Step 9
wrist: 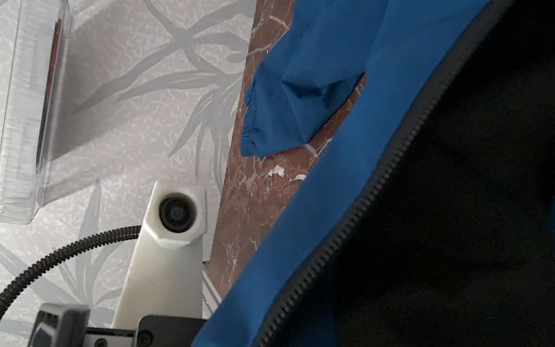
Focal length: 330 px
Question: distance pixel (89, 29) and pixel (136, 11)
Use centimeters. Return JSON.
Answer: {"value_cm": 9.5}

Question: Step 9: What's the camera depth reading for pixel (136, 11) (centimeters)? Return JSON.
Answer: {"value_cm": 62.4}

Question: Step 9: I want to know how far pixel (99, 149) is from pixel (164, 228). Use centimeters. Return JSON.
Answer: {"value_cm": 53.8}

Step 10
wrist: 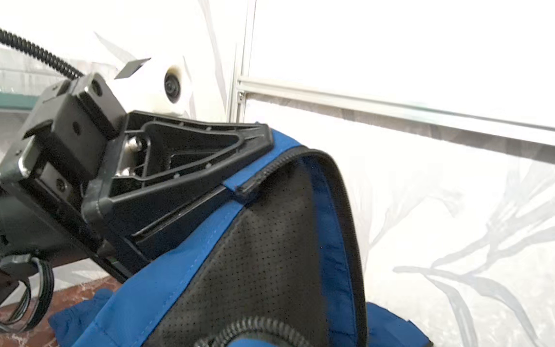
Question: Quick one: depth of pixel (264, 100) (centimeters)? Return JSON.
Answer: {"value_cm": 79.2}

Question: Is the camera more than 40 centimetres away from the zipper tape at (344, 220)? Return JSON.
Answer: {"value": false}

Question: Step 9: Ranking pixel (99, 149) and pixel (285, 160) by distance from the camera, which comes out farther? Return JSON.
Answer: {"value": "pixel (99, 149)"}

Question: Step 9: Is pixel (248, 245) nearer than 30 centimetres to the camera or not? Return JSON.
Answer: {"value": false}

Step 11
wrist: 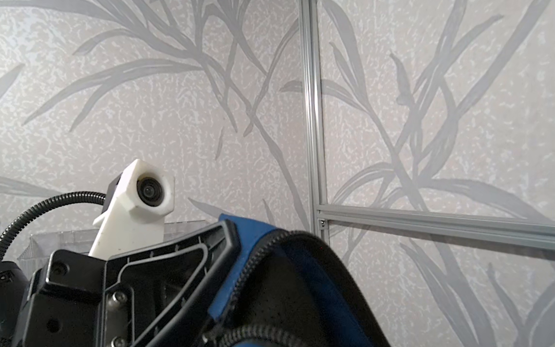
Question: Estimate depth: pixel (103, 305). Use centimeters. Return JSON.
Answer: {"value_cm": 13.6}

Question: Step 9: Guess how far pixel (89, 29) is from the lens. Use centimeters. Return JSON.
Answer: {"value_cm": 58.9}

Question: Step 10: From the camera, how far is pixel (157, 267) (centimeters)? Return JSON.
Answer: {"value_cm": 12.6}

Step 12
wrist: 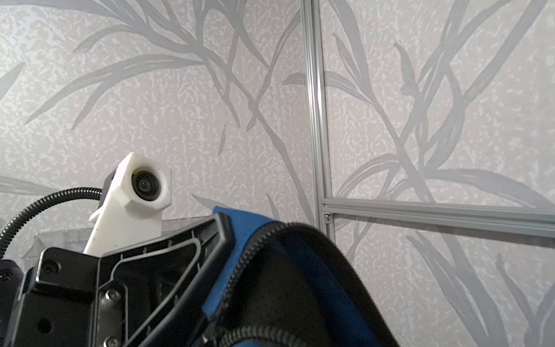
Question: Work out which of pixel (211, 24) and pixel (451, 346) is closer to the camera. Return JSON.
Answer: {"value": "pixel (451, 346)"}

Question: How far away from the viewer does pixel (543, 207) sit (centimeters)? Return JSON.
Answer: {"value_cm": 49.8}

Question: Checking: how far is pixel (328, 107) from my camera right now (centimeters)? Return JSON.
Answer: {"value_cm": 85.4}

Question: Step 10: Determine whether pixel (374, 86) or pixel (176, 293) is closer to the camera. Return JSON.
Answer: {"value": "pixel (176, 293)"}

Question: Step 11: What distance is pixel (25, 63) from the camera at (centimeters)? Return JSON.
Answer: {"value_cm": 57.0}

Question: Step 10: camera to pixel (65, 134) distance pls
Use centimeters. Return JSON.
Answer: {"value_cm": 12.9}

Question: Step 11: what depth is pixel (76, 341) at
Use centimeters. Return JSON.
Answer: {"value_cm": 12.7}

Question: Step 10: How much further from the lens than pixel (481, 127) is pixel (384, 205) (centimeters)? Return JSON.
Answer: {"value_cm": 13.7}

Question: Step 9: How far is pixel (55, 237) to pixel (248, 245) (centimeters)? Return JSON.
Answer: {"value_cm": 40.5}

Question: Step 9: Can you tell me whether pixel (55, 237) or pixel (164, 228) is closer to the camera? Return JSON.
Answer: {"value": "pixel (164, 228)"}

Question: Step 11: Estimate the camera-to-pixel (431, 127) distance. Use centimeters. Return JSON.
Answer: {"value_cm": 62.7}

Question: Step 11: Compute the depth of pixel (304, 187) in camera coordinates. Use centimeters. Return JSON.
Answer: {"value_cm": 87.4}

